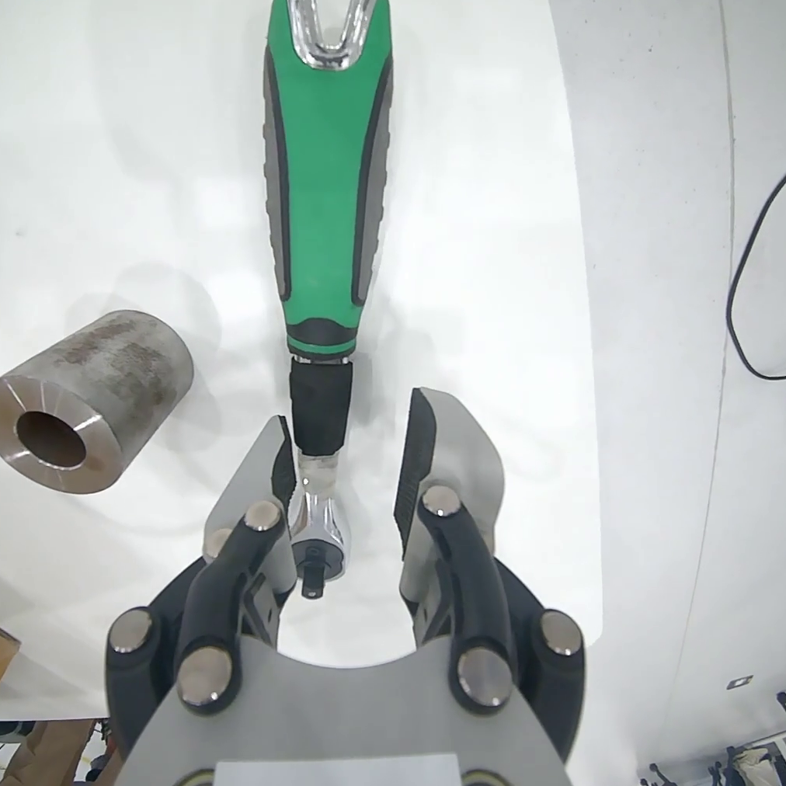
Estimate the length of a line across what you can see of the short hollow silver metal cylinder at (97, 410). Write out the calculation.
Real size ≈ 3.9 cm
Endpoints: (56, 343), (130, 463)
Size in pixels = sqrt((130 - 56)^2 + (463 - 343)^2) = 141 px
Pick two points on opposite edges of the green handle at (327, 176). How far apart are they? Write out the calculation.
Real size ≈ 2.8 cm
Endpoints: (266, 176), (385, 176)
Size in pixels = 385 - 266 = 119 px
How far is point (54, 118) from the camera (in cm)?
9.6
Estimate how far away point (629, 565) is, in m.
1.202
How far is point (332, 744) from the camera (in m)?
0.053
